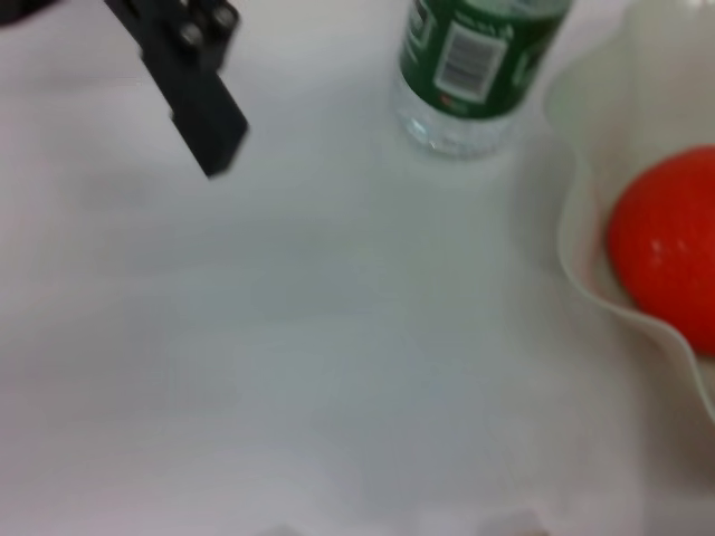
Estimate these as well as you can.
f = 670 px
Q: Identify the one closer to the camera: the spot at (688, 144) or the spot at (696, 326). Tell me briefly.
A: The spot at (696, 326).
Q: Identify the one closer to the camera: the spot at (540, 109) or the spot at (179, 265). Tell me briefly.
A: The spot at (179, 265).
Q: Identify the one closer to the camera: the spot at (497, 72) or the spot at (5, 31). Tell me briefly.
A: The spot at (497, 72).
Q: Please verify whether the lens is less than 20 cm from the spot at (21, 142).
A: Nope
